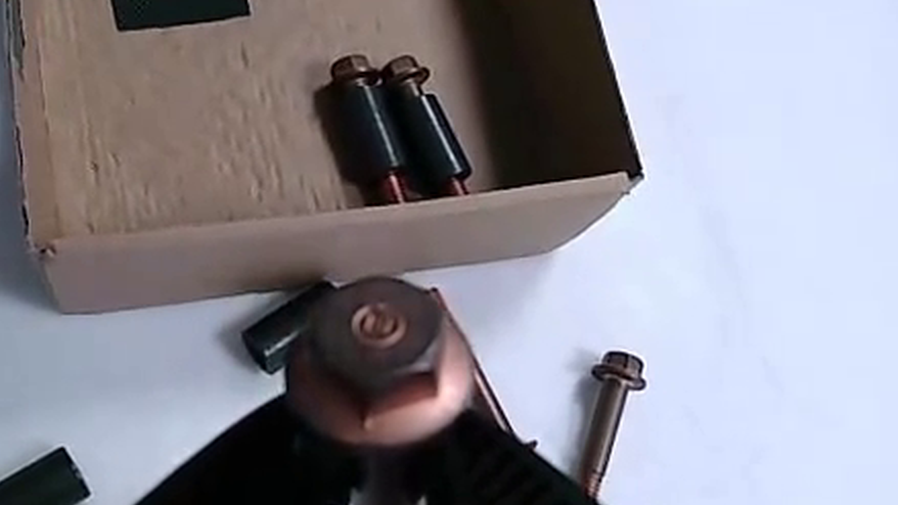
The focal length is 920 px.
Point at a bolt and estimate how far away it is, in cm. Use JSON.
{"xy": [618, 375], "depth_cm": 33.5}
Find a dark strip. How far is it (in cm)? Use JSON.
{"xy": [187, 3], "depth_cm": 35.2}
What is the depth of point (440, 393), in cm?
11.4
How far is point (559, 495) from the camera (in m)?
0.110
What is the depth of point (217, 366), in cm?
31.1
